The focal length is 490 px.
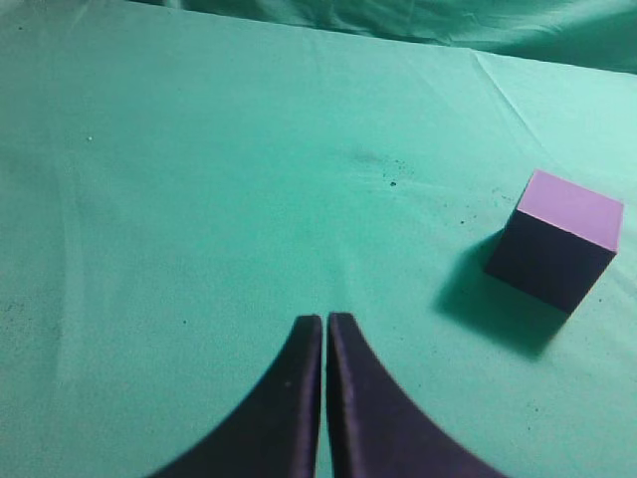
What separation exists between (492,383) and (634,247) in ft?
0.670

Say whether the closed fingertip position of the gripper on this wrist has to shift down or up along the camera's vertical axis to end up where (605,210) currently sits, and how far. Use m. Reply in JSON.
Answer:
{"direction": "up", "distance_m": 0.040}

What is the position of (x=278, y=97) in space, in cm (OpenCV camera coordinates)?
(-4.2, -13.0, 50.7)

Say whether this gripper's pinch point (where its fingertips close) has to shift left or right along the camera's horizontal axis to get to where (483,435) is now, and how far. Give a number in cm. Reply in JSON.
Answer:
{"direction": "right", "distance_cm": 8.3}

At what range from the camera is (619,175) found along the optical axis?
47.7 cm

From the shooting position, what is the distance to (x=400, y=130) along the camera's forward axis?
48.9 centimetres

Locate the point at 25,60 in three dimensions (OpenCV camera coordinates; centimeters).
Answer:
(-29.4, -16.3, 49.5)

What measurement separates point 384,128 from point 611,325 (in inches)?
10.28

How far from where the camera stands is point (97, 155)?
0.394m

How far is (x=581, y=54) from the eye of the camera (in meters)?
0.714

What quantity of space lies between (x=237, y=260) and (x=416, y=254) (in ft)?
0.422

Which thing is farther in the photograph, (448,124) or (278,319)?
(448,124)

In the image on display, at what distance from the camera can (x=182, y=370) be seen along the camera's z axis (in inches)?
10.26

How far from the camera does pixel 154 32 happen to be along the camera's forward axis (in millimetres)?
581

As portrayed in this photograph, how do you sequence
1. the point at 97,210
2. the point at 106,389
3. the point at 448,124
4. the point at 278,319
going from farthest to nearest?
1. the point at 448,124
2. the point at 97,210
3. the point at 278,319
4. the point at 106,389

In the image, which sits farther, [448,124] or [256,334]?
[448,124]

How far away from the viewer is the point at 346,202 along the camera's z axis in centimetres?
39.0

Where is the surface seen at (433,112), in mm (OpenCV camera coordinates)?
(123, -119, 527)

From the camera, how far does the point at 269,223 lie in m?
0.359

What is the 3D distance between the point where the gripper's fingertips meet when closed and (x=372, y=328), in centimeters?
18.5

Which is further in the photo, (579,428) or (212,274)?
(212,274)

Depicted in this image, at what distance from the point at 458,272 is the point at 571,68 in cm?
47.4

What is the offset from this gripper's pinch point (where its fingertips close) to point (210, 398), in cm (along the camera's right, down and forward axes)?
(-5.7, 5.8, 13.0)

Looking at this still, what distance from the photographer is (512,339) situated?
30.8 centimetres

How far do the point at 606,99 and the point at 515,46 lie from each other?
16.1 centimetres

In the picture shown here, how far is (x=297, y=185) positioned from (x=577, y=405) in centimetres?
24.3

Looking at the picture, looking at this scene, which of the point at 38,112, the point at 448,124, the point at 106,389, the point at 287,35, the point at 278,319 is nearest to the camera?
the point at 106,389
